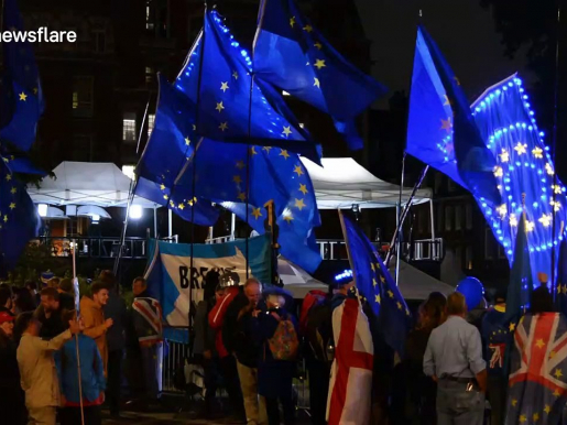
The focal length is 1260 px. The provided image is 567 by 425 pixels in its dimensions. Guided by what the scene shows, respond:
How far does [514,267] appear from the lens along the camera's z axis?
1210cm

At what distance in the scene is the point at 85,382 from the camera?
474 inches

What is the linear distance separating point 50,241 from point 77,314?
28.2 meters

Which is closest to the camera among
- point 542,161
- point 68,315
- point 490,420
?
point 68,315

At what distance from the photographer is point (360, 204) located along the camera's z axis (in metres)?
34.5

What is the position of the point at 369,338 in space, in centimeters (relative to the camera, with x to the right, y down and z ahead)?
(86, 126, 1257)

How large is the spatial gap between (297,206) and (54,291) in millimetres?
6206

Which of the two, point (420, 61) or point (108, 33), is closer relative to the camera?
point (420, 61)

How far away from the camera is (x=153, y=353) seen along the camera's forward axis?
17.3m

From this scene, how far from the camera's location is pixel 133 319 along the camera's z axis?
1702 centimetres

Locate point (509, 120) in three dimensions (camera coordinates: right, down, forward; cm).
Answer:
(310, -126, 1723)

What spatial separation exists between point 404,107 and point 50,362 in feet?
204

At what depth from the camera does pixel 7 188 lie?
2065 centimetres

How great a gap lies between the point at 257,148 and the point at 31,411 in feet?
25.6

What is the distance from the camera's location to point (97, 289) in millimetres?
14086

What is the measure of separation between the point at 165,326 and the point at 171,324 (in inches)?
4.7

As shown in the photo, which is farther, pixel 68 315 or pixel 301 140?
pixel 301 140

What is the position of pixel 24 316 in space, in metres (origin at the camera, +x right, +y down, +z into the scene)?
(-2.58, 1.04, 12.66)

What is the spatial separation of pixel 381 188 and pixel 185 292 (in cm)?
1560

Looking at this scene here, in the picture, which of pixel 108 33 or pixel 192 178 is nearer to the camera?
pixel 192 178

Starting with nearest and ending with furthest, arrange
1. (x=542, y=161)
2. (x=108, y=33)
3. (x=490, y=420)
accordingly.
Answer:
(x=490, y=420)
(x=542, y=161)
(x=108, y=33)

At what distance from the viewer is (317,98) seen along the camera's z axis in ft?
56.1

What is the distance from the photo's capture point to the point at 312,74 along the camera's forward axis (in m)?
17.2
